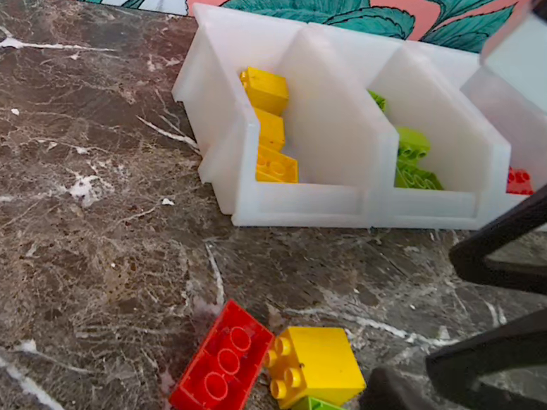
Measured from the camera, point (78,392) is 0.245 meters away.
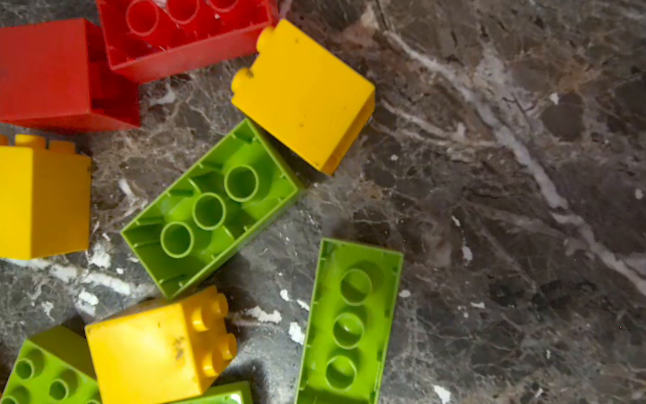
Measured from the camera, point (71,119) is 0.154 meters away.
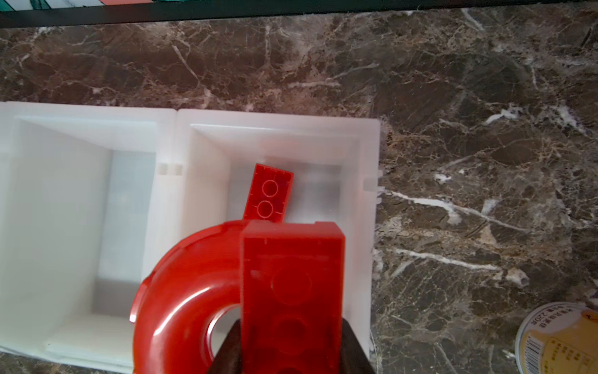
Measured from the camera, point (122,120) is 0.142 meters away.
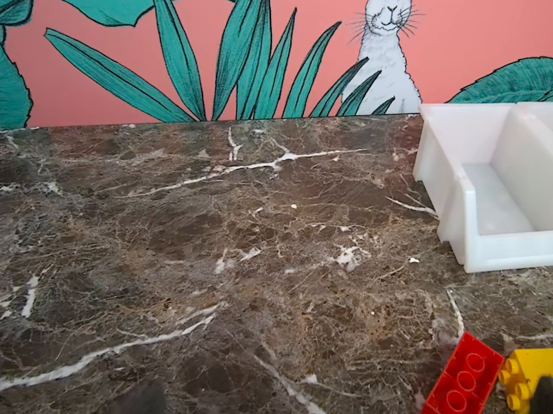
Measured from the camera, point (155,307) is 0.338 meters away.
